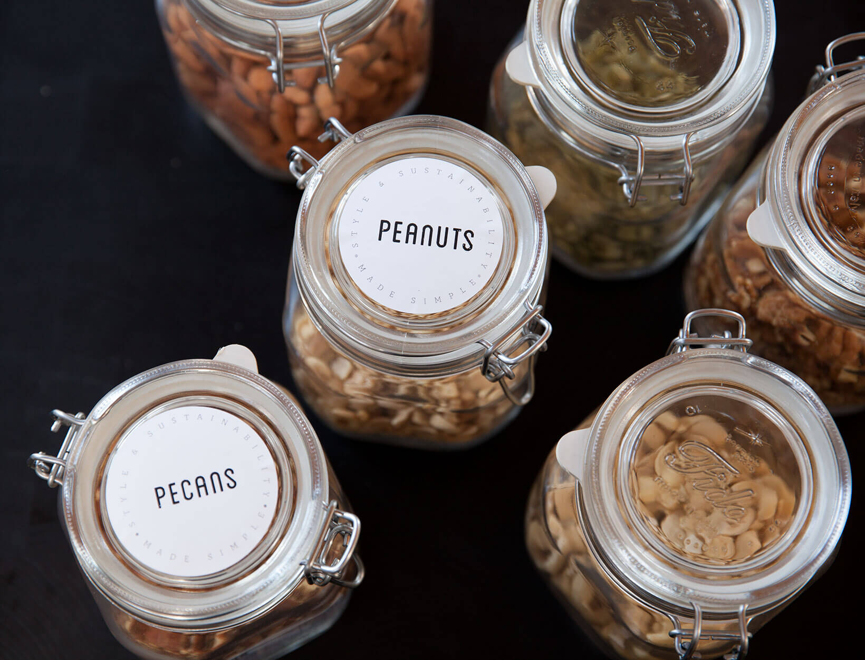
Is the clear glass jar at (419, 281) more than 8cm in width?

yep

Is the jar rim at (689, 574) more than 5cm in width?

yep

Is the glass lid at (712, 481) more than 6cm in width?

yep

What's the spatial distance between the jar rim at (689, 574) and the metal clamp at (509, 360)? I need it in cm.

10.4cm

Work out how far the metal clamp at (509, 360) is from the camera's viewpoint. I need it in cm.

44.7cm

